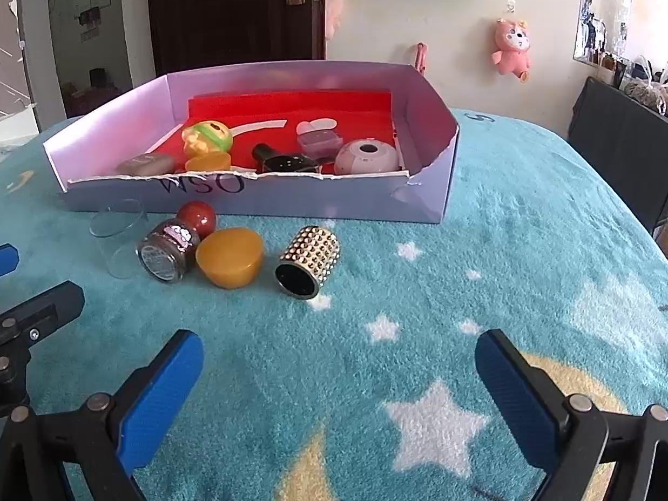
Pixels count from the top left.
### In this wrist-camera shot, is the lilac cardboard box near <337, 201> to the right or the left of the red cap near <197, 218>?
right

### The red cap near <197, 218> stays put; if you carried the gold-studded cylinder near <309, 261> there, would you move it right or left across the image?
left

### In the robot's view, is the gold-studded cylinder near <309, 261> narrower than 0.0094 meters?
no

